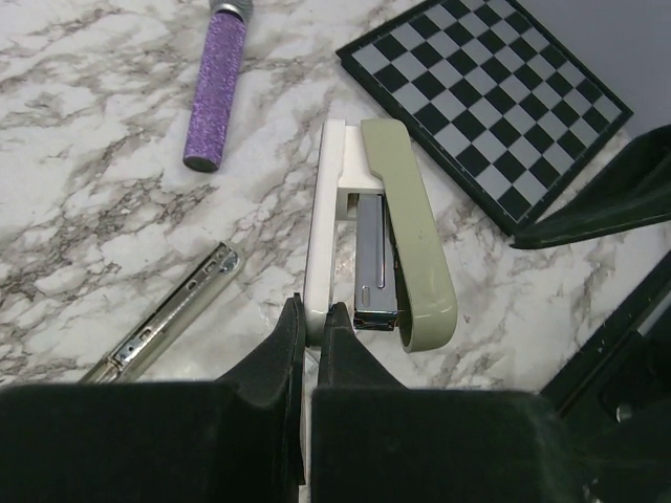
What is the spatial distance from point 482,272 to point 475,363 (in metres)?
0.103

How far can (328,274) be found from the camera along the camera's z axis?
13.7 centimetres

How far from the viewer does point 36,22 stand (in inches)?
17.42

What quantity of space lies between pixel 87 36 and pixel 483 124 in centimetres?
47.4

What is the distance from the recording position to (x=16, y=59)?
42.3cm

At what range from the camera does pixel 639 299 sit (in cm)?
51.2

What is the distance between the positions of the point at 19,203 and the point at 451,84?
1.632 ft

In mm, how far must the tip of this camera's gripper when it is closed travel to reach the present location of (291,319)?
31

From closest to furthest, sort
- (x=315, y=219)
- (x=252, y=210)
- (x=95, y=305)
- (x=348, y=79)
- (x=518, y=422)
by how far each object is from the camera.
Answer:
(x=518, y=422) → (x=315, y=219) → (x=95, y=305) → (x=252, y=210) → (x=348, y=79)

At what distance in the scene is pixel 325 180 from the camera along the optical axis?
16.0 centimetres

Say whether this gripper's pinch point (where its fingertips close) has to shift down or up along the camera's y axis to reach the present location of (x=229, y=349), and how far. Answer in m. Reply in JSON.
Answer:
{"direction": "down", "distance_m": 0.067}

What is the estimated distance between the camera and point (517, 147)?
20.37 inches

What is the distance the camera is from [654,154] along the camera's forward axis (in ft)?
0.533

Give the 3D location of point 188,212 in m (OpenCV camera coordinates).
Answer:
(-0.151, -0.045, 0.413)

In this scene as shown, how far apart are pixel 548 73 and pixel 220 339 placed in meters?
0.565

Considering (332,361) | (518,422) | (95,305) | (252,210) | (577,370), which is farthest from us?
(577,370)

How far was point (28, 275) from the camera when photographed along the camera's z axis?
0.360m

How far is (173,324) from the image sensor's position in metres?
0.365

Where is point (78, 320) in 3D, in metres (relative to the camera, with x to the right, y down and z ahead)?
(-0.229, 0.056, 0.358)

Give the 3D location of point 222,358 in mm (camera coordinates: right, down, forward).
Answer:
(-106, 94, 376)

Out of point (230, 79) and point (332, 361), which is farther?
point (230, 79)

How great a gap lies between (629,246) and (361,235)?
1.777 ft

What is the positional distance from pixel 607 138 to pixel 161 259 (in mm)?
592

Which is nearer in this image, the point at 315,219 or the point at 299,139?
the point at 315,219

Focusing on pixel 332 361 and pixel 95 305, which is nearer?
pixel 332 361

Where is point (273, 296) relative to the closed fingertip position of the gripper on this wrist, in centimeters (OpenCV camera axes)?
(-5.8, 2.0, 25.6)

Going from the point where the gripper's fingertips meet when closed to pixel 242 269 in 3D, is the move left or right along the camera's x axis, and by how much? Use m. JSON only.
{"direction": "left", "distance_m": 0.088}
